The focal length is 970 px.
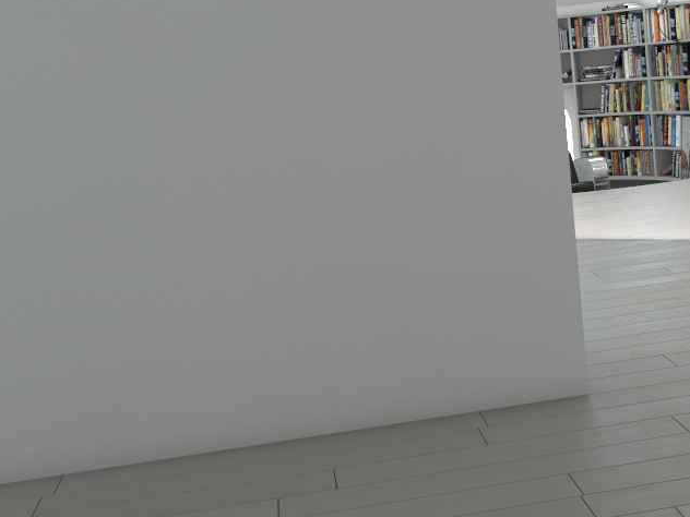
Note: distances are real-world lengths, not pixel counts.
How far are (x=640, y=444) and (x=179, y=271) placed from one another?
1.43m

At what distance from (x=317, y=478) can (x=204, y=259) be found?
0.73 metres

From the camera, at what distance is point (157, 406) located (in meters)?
3.04

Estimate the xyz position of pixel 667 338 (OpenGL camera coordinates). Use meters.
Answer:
(1.20, -0.30, -3.58)

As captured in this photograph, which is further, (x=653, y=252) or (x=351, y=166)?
(x=653, y=252)

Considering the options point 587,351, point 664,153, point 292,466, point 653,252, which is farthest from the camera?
point 664,153

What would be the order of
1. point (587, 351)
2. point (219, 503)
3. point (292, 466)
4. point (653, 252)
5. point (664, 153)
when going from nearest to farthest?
point (219, 503), point (292, 466), point (587, 351), point (653, 252), point (664, 153)

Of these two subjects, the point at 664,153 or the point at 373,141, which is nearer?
the point at 373,141

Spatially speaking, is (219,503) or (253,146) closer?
(219,503)

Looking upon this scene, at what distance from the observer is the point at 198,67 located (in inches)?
112

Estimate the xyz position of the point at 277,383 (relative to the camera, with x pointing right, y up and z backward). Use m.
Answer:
(-0.21, -0.38, -3.06)

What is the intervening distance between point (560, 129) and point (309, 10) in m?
0.86

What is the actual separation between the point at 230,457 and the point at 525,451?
89 cm

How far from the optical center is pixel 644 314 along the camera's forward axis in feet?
12.8

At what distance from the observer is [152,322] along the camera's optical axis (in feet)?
9.79

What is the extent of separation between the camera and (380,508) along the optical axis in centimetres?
256

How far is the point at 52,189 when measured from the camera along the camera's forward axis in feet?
9.47

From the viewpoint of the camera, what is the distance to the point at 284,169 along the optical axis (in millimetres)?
2923

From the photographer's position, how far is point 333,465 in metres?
2.86

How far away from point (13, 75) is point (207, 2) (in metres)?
0.59

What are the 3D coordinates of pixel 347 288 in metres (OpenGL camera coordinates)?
(0.01, -0.09, -3.01)

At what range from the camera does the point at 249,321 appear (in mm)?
3007

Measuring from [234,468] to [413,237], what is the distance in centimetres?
87
